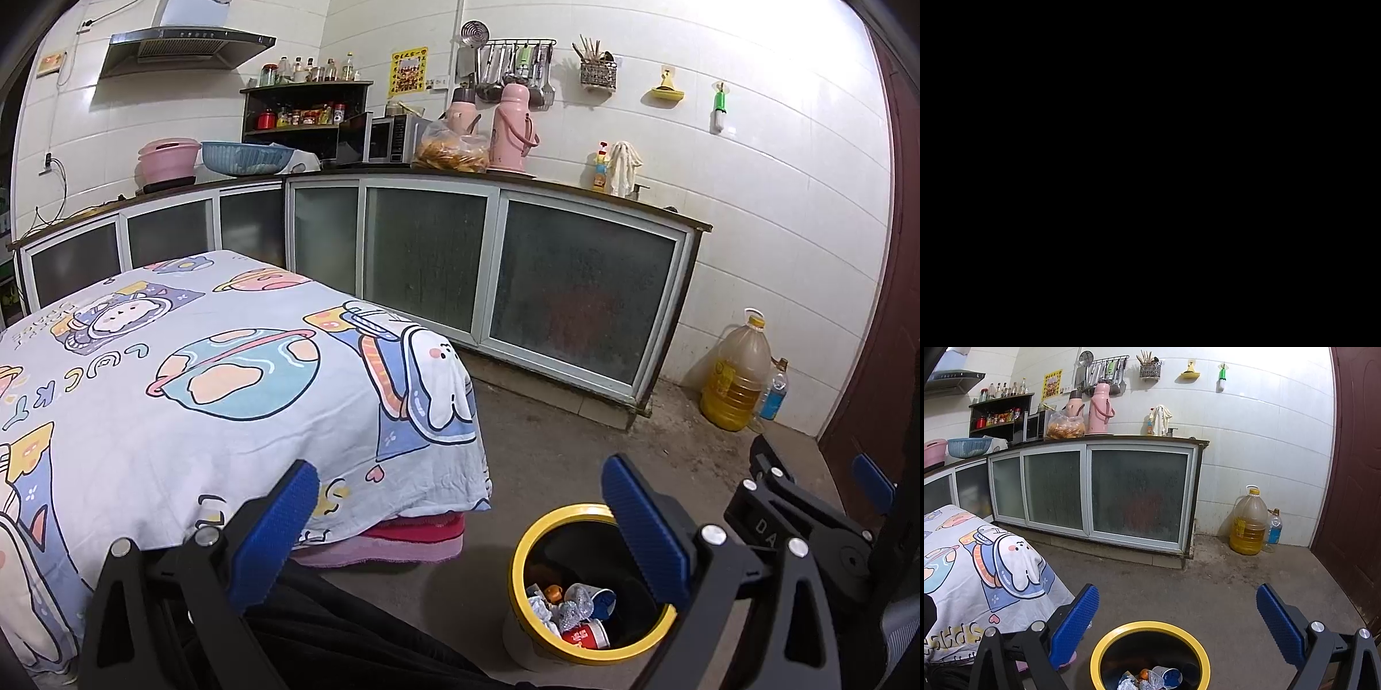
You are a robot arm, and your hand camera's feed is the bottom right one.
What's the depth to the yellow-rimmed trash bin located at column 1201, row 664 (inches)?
~15.4 inches

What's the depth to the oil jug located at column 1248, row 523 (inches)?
~55.3 inches

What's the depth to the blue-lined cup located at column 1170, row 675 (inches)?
~18.4 inches

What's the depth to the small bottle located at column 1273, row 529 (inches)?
~58.3 inches

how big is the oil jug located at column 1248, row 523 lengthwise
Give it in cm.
~53.9 centimetres

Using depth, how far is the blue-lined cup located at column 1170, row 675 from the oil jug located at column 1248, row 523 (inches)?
~46.9 inches

